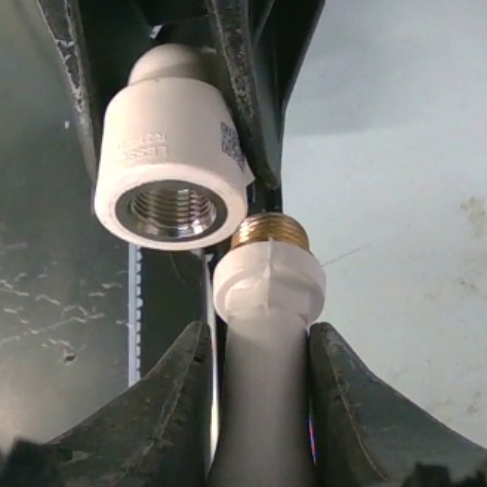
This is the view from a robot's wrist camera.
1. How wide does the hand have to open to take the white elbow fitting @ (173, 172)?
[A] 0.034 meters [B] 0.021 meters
[A] 0.034 meters
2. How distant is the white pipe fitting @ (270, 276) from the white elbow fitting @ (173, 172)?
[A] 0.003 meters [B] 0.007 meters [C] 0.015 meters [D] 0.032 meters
[D] 0.032 meters
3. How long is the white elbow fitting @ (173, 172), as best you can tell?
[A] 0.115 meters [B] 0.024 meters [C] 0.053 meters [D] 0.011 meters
[C] 0.053 meters
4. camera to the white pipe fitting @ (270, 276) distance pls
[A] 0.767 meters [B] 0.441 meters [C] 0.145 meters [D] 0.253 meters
[C] 0.145 meters
